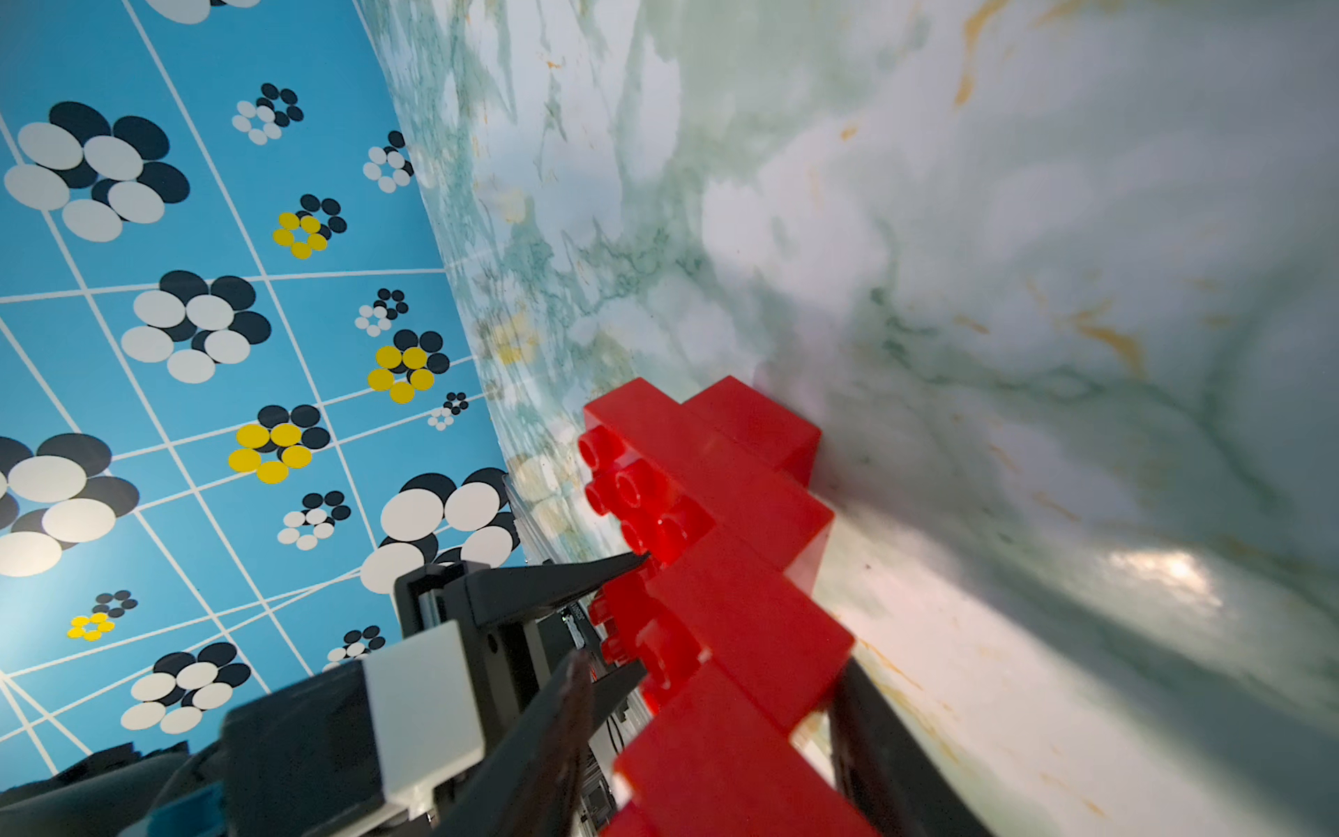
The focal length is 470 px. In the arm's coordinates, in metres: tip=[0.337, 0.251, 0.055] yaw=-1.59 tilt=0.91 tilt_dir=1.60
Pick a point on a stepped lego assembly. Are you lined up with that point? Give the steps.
Stepped lego assembly: at (740, 508)
Spot straight below the gripper: (844, 565)
Gap right in the image ~ -0.009 m
Gap up in the image ~ 0.026 m
Image right, in the arm's axes = (cos(yaw), sin(yaw)) = (cos(-1.59), sin(-1.59)) = (-0.019, -1.000)
Image up, in the arm's axes = (-sin(yaw), cos(yaw)) = (1.000, -0.019)
Move = gap right * image right + gap up * image up = -0.009 * (-0.019, -1.000) + 0.026 * (1.000, -0.019) = (0.026, 0.009) m
Goal = tip + move = (0.337, 0.251) + (0.026, 0.009) = (0.363, 0.260) m
Length of the move = sqrt(0.026**2 + 0.009**2) = 0.028 m
Lined up (within 0.02 m)? 0.028 >= 0.02, so no
